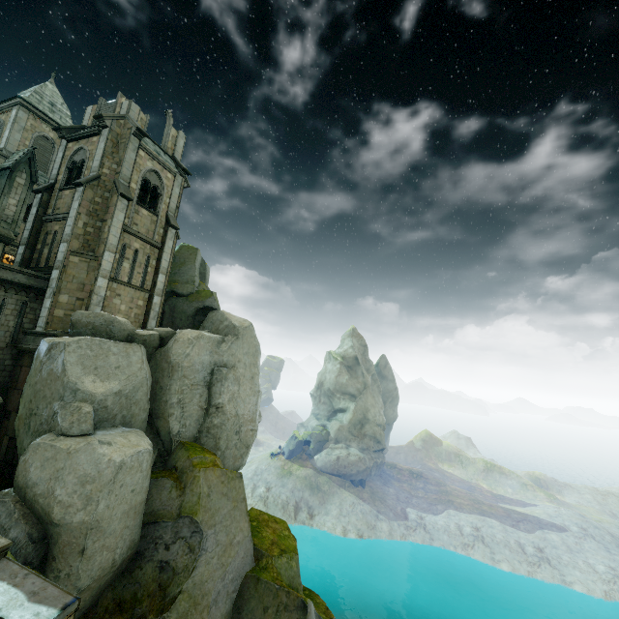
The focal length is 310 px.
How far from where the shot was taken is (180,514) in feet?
48.5

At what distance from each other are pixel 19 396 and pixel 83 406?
566cm

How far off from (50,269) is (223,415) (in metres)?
13.7

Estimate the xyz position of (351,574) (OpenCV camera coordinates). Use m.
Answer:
(5.14, 32.34, 37.84)

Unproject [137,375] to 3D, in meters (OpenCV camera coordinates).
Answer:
(-9.09, 3.51, 16.39)

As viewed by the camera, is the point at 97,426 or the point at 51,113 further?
the point at 51,113

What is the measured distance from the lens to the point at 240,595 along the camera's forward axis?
1505 cm

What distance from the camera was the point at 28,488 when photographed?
12.1 meters

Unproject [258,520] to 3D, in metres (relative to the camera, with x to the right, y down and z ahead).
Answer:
(-3.13, 13.04, 19.09)

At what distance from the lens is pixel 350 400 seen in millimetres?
63344

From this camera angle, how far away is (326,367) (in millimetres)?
70500

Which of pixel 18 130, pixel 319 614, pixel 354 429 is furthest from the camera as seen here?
pixel 354 429

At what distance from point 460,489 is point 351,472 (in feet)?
79.6

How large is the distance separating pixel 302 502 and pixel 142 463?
41850 mm

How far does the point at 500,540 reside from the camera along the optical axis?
1722 inches

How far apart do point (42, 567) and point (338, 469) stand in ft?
155

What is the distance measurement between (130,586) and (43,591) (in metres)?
12.3

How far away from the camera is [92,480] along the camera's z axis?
1223 centimetres

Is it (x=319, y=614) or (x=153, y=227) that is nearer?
(x=319, y=614)

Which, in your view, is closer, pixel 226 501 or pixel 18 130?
pixel 226 501

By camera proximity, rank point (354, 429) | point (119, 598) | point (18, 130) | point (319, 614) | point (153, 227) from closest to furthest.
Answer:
point (119, 598)
point (319, 614)
point (153, 227)
point (18, 130)
point (354, 429)

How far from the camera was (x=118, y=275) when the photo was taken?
20125 mm

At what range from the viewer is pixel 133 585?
1358cm
